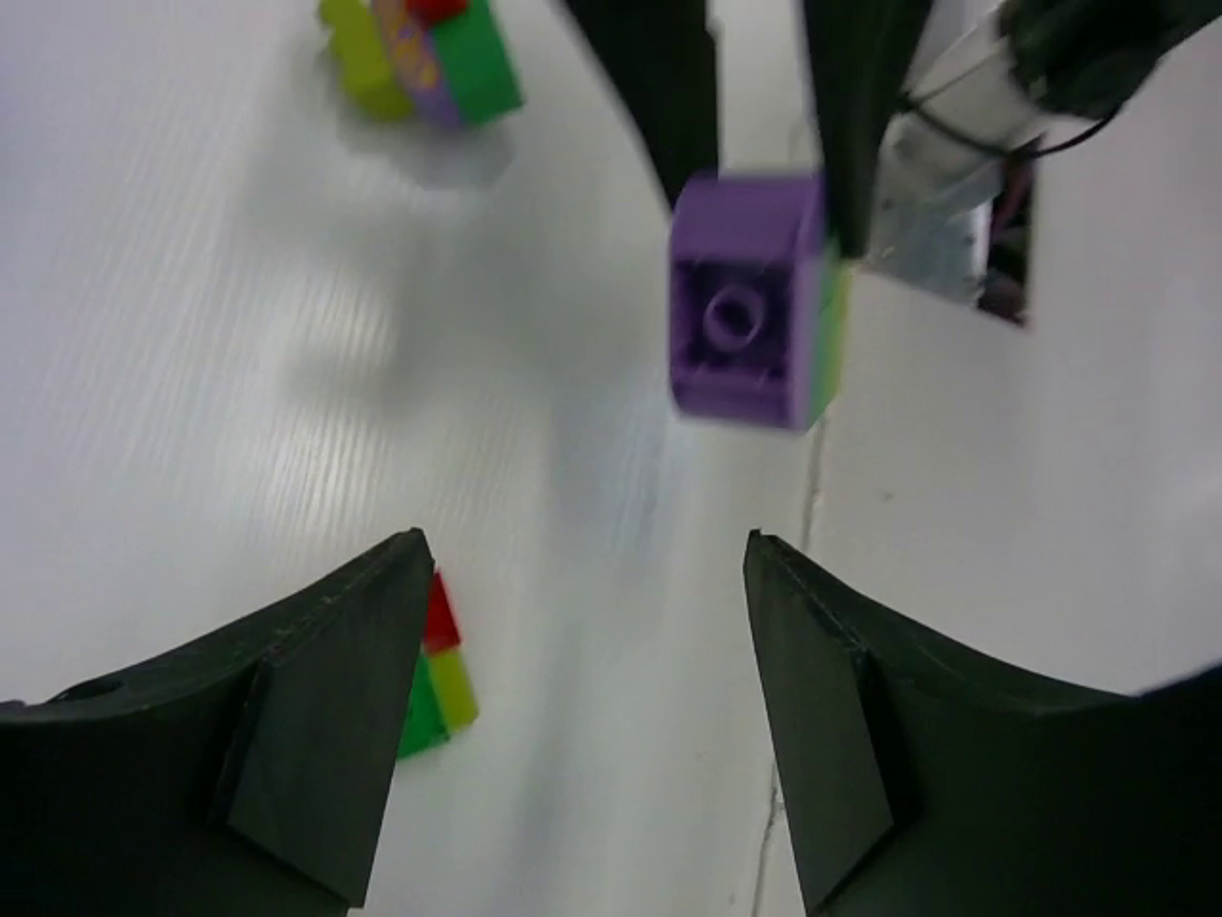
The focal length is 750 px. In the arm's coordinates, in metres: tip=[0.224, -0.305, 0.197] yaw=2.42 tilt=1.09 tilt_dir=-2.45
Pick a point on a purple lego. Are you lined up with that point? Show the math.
Purple lego: at (745, 230)
Spot straight below the gripper: (475, 585)
Offset right in the picture: about 0.036 m
Offset up in the picture: about 0.073 m
Picture right, in the arm's axes = (cos(yaw), sin(yaw)) = (cos(2.42), sin(2.42)) = (-0.751, 0.661)
Picture up, in the arm's axes = (-sin(yaw), cos(yaw)) = (-0.661, -0.751)
Move = offset right * picture right + offset up * picture up = 0.036 * (-0.751, 0.661) + 0.073 * (-0.661, -0.751) = (-0.075, -0.031) m
New position = tip + move = (0.224, -0.305) + (-0.075, -0.031) = (0.149, -0.336) m
Distance to move = sqrt((-0.075)^2 + (-0.031)^2) = 0.081 m
Lined up (within 0.02 m)? 0.081 >= 0.02, so no
